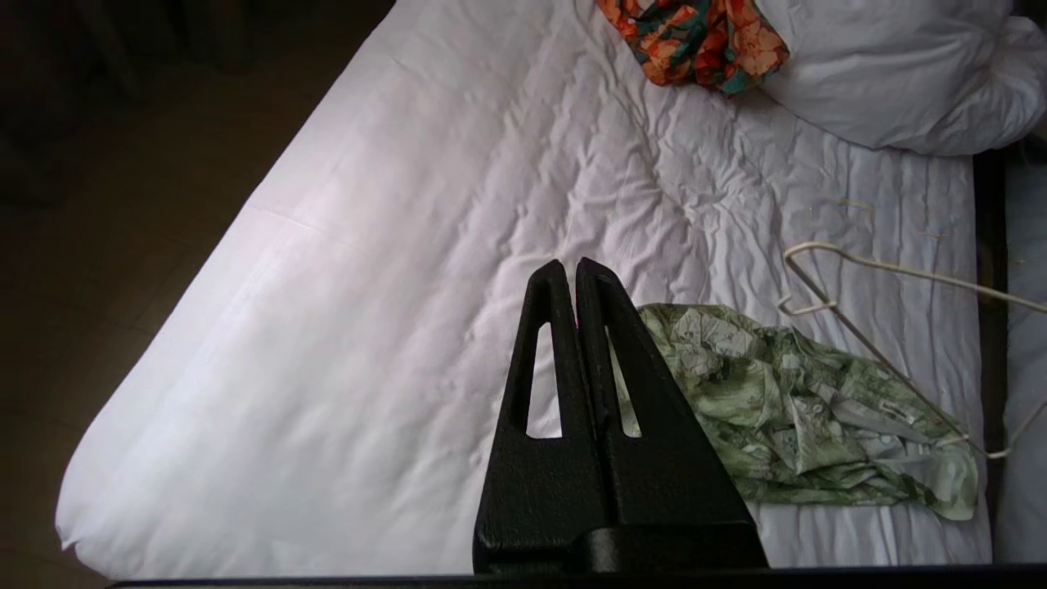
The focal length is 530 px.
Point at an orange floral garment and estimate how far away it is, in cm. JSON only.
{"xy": [707, 42], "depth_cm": 86.0}
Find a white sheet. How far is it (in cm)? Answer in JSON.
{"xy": [492, 154], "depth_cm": 73.9}
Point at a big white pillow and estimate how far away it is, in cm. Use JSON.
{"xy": [914, 74], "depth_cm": 90.6}
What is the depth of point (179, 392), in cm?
51.5
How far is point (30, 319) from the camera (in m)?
0.987
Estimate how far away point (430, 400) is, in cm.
59.4
